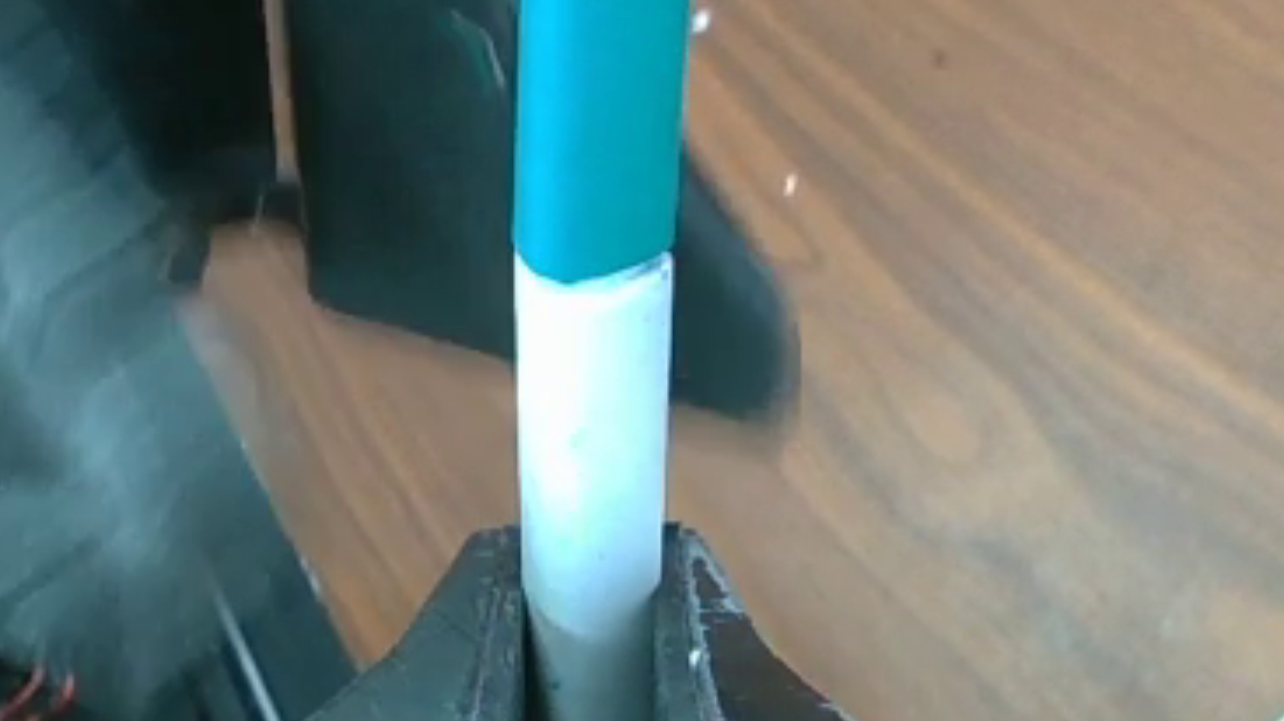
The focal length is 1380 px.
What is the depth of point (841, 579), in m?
0.358
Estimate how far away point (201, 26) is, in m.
0.170
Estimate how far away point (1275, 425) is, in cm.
33.1
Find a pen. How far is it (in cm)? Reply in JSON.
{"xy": [596, 414], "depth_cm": 10.6}
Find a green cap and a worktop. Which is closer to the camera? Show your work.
Green cap: pixel (607, 47), depth ≈ 9.3 cm
Worktop: pixel (1138, 64), depth ≈ 39.9 cm
Comparison: 9.3 < 39.9
Answer: green cap
